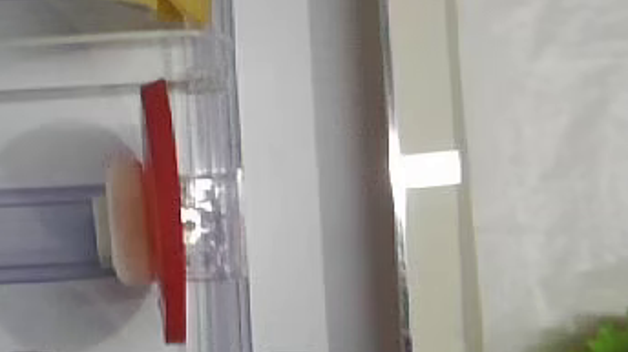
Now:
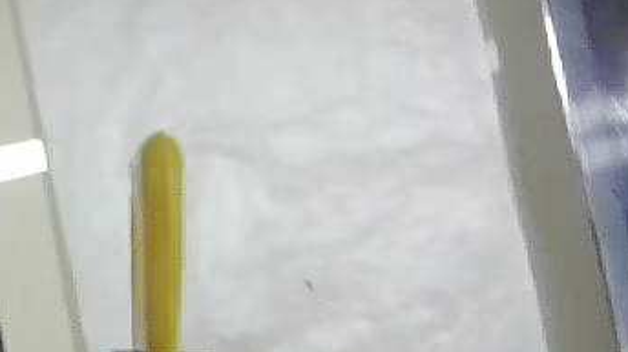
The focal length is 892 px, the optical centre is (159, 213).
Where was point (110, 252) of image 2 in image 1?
[509, 142]
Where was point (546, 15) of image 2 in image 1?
out of view
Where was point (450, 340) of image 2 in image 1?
out of view
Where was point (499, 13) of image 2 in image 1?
out of view
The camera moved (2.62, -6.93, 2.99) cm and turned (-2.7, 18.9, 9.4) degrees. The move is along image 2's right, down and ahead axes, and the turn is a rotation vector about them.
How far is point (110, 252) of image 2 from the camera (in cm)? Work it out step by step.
In image 1: (509, 142)
Lens distortion: small
Without the rotation = (509, 142) rotated by (2.7, -18.9, -9.4) degrees = (182, 76)
Shift in y = 76 − 252 = -176 px
Pixels from centre = 76 − 213 = -137 px
Depth = (focal length × move down − pixels from centre × move ahead) / shift = (892 × (-6.93) − (-137) × 2.99) / (-176) = (-6181.56 − (-409.63)) / (-176) = -5771.93 / (-176) = 32.8 cm
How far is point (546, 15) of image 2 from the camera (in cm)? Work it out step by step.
In image 1: out of view, so can't triangulate
Depth by eye ≈ 37.8 cm
